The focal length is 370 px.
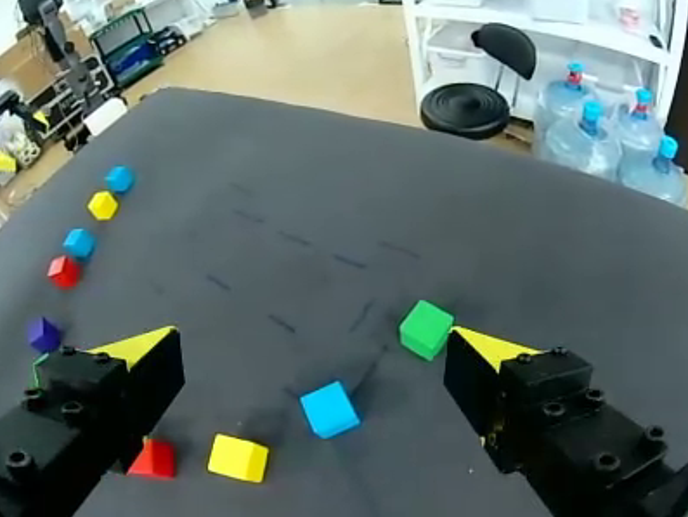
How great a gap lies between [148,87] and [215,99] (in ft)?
10.699

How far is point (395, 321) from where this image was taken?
0.300 metres

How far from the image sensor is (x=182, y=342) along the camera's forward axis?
12.78 inches

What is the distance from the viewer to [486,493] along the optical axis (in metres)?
0.202

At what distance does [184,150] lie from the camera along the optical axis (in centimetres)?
54.0

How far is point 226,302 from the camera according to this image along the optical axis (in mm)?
344

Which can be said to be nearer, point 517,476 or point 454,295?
point 517,476

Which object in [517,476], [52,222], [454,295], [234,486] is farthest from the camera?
[52,222]

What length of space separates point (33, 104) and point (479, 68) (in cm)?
392.2

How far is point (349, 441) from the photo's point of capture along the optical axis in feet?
0.812

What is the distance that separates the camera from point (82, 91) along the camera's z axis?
1.933 meters

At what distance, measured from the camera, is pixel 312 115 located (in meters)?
0.518

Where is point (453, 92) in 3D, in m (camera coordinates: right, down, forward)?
(0.395, -0.573, 1.160)

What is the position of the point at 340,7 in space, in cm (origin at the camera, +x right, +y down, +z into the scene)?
(-1.0, -263.4, 322.5)

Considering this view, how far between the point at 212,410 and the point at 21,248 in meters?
0.540

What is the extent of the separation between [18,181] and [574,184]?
4.309 m

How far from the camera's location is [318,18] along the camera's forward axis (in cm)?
312.0

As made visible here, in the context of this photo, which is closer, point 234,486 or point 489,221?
point 234,486

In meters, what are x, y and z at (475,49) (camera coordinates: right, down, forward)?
(0.582, -0.872, 1.311)

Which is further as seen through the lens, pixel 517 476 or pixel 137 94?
pixel 137 94

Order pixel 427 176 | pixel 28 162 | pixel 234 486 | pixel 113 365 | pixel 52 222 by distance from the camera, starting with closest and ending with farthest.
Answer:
pixel 113 365 → pixel 234 486 → pixel 427 176 → pixel 52 222 → pixel 28 162

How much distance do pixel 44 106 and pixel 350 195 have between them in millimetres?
3958

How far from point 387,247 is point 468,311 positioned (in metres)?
0.101
